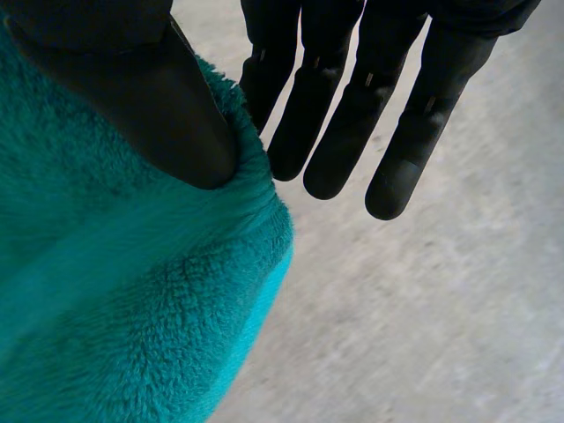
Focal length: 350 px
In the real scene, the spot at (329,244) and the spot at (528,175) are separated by 563 mm, point to point.
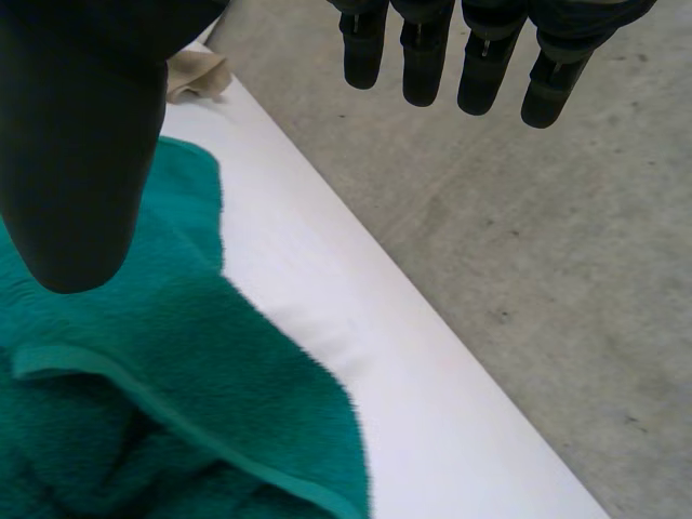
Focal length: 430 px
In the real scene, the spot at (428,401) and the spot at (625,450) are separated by 318 mm, point to point.
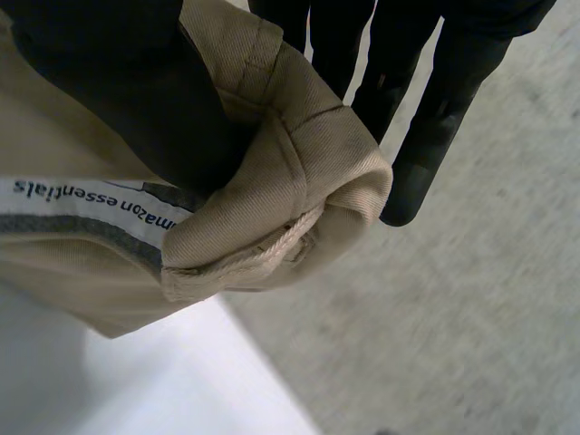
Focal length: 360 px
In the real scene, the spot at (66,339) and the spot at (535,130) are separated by 628 mm, point to point.
